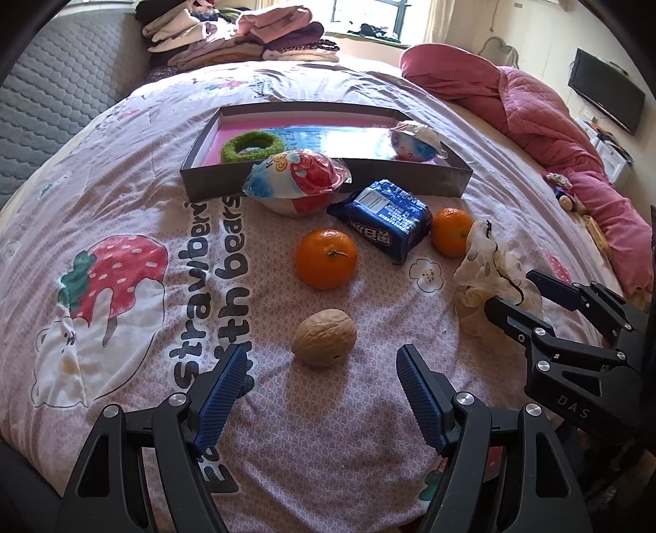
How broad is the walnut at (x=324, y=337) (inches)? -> 1.2in
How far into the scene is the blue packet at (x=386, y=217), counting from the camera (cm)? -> 17.5cm
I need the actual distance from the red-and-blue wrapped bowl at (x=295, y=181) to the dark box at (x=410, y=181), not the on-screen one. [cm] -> 13.4cm
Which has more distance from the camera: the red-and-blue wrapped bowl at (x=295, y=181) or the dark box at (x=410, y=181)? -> The dark box
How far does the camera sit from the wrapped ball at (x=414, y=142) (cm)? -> 24.0cm
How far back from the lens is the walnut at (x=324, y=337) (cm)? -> 12.0cm
